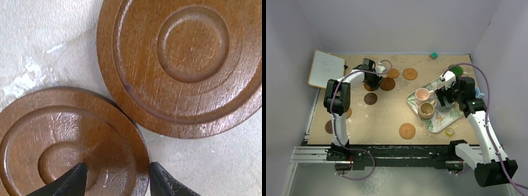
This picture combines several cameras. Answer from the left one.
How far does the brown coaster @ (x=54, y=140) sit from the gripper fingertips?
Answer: ~45 millimetres
